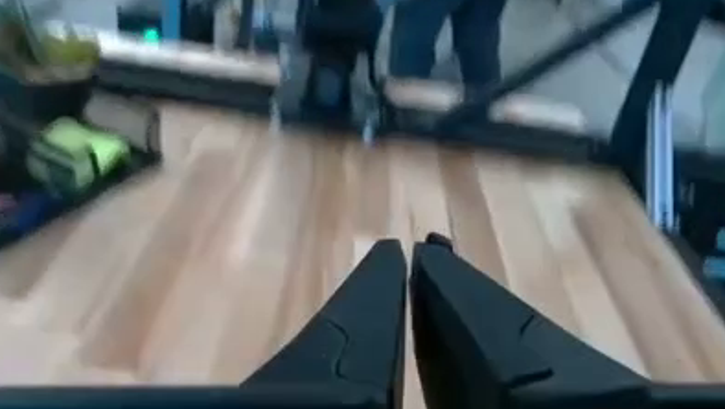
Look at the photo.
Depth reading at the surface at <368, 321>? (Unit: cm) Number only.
7.4
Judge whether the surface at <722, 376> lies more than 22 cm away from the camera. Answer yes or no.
Yes
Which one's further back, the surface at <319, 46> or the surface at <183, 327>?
surface at <319, 46>
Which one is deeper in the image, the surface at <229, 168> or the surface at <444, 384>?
surface at <229, 168>
